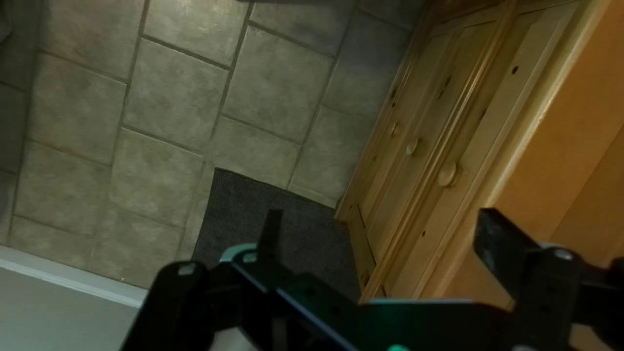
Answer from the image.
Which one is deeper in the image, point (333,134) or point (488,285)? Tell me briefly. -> Point (333,134), I'd say.
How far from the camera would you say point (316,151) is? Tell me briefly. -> Maybe 1.23 meters.
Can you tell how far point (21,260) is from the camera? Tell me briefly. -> It's 1.37 meters away.
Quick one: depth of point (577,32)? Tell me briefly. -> Close to 0.35 meters.
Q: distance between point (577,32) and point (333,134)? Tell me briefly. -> They're about 0.89 meters apart.
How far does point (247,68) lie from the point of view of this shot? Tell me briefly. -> Maybe 1.17 meters.
